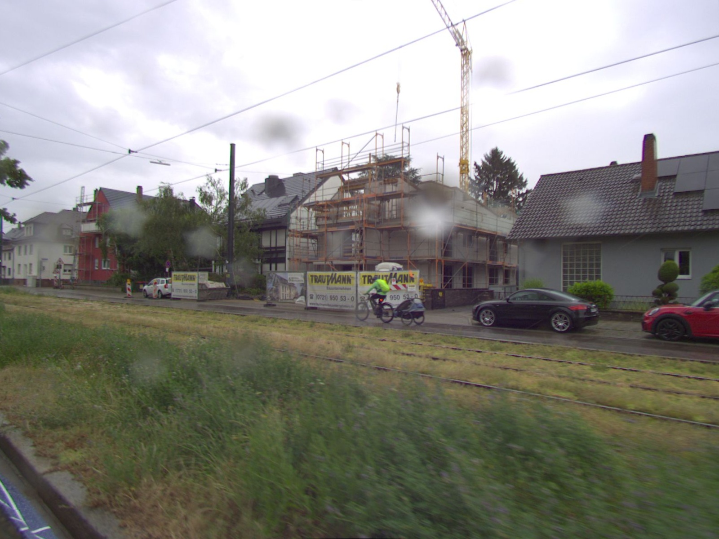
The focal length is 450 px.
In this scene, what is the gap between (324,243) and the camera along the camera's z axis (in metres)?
34.6

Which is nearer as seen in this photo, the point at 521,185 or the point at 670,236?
the point at 670,236

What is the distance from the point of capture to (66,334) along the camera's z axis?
8626 millimetres

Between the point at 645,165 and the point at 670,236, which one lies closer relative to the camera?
the point at 670,236

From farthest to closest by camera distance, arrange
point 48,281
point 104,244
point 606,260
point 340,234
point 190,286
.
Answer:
point 48,281, point 104,244, point 340,234, point 190,286, point 606,260

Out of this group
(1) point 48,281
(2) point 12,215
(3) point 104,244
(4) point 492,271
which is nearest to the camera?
(2) point 12,215

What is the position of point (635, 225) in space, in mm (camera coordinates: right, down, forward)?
(12547, -1941, 20398)

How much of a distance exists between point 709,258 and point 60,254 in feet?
248

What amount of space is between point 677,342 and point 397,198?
64.4 feet

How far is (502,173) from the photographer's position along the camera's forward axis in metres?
67.8

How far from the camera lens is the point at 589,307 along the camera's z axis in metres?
13.6

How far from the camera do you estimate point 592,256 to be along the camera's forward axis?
22.1m

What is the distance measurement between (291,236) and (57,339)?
2720cm

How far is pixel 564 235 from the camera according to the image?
22062mm

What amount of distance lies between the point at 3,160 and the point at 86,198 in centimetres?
4897

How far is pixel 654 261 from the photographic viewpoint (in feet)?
66.2

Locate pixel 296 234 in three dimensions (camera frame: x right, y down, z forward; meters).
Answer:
(-4.54, -2.44, 32.22)

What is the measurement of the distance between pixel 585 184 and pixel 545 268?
5757 mm

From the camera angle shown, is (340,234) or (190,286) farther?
(340,234)

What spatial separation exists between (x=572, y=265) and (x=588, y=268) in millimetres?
784

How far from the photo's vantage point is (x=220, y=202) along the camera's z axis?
3484 cm

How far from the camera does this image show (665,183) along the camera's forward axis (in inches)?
865

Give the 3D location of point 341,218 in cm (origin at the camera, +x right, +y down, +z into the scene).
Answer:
(-124, -350, 3136)
